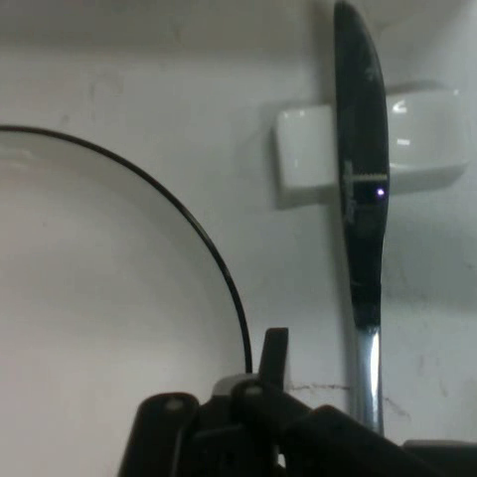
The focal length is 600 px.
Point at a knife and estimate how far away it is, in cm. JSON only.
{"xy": [361, 94], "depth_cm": 21.9}
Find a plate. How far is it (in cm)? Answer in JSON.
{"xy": [122, 310], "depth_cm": 23.6}
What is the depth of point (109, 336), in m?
0.236
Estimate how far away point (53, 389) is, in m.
0.236
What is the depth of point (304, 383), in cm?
23.8
